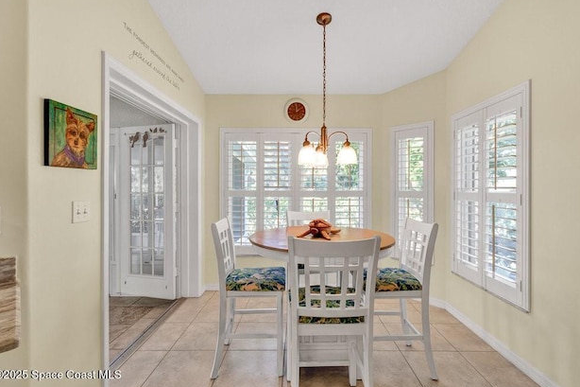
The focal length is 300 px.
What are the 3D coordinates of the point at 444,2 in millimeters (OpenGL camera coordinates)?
(1192, 1472, -2289)

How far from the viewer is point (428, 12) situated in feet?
7.84

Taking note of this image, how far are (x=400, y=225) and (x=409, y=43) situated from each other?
6.26 ft

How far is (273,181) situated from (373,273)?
2.19 metres

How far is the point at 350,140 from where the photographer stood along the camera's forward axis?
3.68m

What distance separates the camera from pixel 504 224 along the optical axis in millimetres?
2302

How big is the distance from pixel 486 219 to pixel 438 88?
1496mm

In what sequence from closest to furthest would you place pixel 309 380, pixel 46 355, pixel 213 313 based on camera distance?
pixel 46 355 → pixel 309 380 → pixel 213 313

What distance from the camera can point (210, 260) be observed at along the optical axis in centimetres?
366

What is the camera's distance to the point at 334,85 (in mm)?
3482

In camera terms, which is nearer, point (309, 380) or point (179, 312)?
point (309, 380)

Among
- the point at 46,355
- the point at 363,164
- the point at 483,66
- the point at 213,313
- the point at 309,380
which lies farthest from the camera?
the point at 363,164

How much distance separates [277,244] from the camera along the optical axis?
2050mm

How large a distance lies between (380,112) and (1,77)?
3.37 m

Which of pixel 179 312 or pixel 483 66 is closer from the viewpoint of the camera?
pixel 483 66

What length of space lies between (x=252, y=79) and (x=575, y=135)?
9.26 ft

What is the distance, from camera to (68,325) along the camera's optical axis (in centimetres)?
155

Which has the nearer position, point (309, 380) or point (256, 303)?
point (309, 380)

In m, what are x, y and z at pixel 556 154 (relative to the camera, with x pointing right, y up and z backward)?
(1.66, 0.24, -1.85)

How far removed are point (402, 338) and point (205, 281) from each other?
2437mm

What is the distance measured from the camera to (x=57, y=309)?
1.49 metres

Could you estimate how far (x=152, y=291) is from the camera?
135 inches

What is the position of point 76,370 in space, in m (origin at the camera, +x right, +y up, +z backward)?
(-1.14, -0.94, -1.62)
